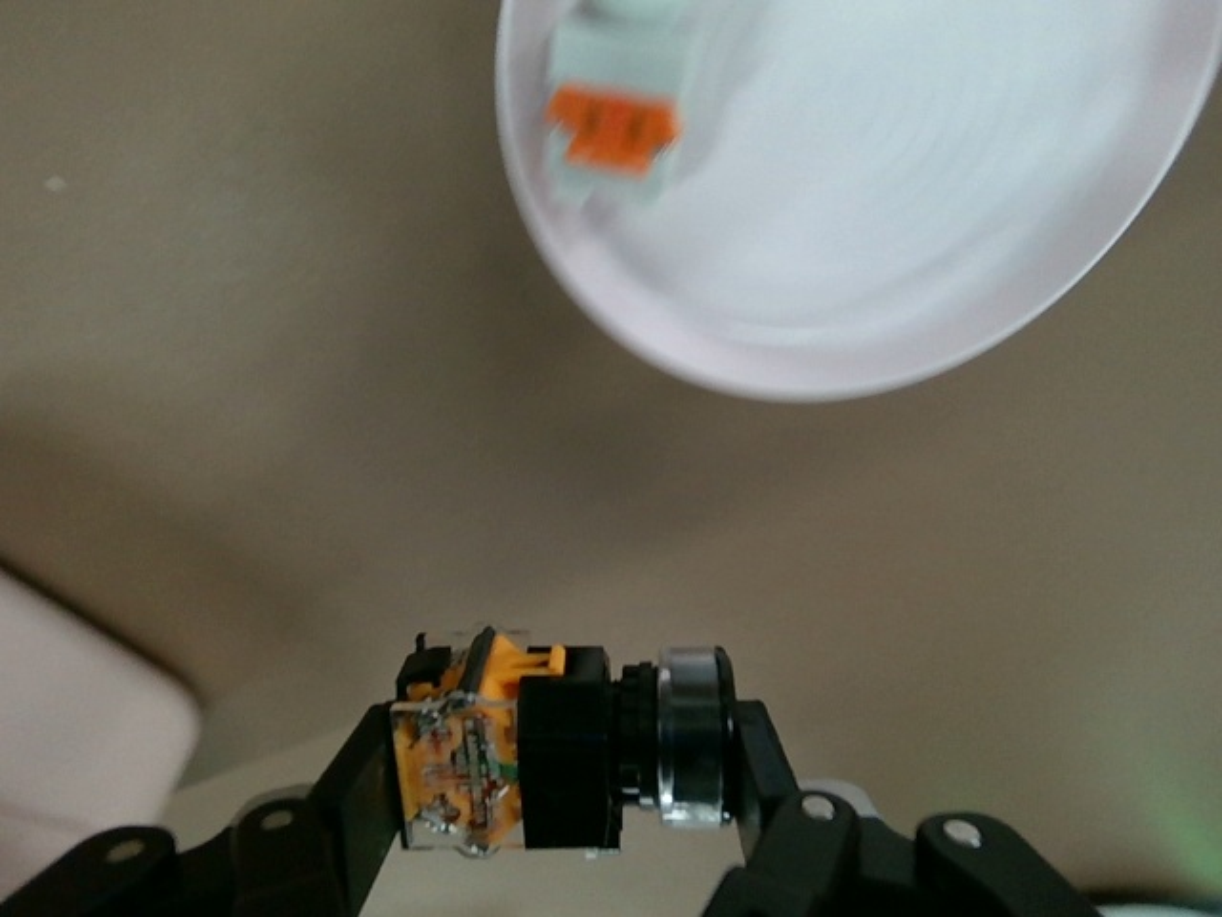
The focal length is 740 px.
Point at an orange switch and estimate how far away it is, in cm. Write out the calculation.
Location: (621, 132)
Edges: (549, 121), (673, 142)
Size in the image = sqrt((673 - 549)^2 + (142 - 121)^2) = 126 px
Physical size: about 3.5 cm
Distance = focal length * physical size / size in the image = 740 * 3.5 / 126 = 20.6 cm
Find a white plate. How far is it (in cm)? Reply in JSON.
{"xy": [905, 172], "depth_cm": 22.3}
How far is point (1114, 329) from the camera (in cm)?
24.8
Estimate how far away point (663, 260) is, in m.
0.25
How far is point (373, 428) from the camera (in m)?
0.31
